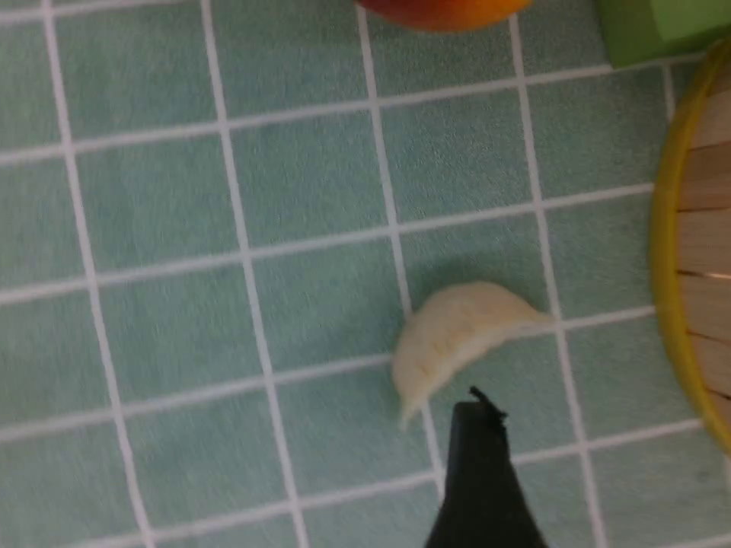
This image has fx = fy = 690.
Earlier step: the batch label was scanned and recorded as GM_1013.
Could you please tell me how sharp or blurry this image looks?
Somewhat blurry and soft.

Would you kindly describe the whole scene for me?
A pale, crescent-shaped item that looks like a dumpling lies on a green surface with a grid of white lines. A round wooden-slatted object with a yellow rim is partly visible on the right, with a green object above it and a shiny red-orange item at the top edge. A dark gripper tip reaches in from the bottom.

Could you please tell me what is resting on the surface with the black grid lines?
The grid lines are actually white, and a pale crescent-shaped item that looks like a dumpling is resting there.

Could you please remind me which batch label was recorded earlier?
The batch label recorded earlier was GM_1013.

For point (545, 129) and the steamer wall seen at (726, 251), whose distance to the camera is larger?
Point (545, 129).

